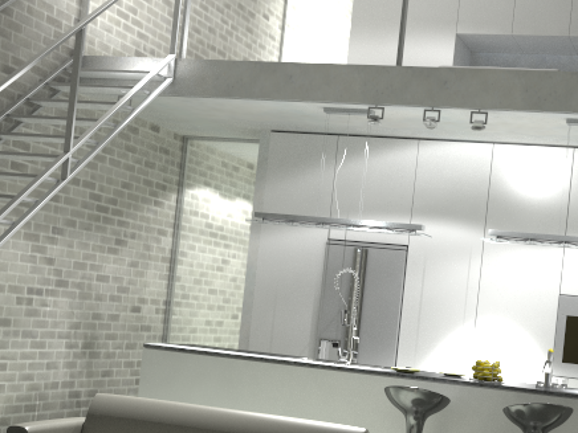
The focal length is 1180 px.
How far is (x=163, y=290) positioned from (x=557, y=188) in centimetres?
411

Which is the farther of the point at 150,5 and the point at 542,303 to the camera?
the point at 150,5

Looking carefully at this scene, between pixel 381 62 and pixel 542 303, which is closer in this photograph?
pixel 542 303

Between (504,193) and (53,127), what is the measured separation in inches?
152

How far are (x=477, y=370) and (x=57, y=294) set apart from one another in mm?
3689

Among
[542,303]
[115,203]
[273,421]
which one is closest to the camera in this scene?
[273,421]

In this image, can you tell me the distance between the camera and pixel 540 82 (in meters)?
8.68

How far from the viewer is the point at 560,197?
1002cm

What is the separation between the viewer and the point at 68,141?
8328mm

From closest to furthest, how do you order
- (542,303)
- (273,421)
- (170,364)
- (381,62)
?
(273,421) < (170,364) < (542,303) < (381,62)

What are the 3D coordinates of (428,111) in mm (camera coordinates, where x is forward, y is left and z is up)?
(9197, -1091, 812)

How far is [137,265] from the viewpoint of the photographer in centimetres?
1130

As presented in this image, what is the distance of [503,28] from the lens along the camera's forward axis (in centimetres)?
1254

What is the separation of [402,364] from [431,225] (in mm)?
1261

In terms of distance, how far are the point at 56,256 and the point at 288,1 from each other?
565 cm

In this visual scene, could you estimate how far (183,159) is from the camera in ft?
39.5

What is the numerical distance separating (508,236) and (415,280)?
165cm

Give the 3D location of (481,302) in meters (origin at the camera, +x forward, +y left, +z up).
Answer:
(10.15, -1.68, -0.75)

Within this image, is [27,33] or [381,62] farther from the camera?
[381,62]

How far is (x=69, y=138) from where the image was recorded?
833 centimetres

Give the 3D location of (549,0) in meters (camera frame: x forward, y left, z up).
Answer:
(12.39, -2.73, 2.26)

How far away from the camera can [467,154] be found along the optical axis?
33.9 ft

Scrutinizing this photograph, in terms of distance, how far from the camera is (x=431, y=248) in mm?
10365
